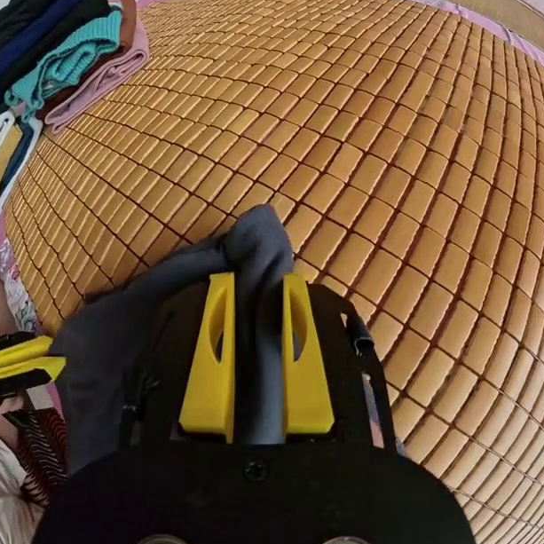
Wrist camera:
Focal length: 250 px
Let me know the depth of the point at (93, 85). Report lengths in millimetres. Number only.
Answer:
292
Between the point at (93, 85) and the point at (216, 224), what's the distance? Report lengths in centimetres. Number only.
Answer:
40.4
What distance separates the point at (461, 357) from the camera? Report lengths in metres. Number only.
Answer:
0.134
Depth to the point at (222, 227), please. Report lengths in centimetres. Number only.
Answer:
19.5
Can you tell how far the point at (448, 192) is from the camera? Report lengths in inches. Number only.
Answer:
6.5
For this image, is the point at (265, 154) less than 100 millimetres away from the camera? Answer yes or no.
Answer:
no
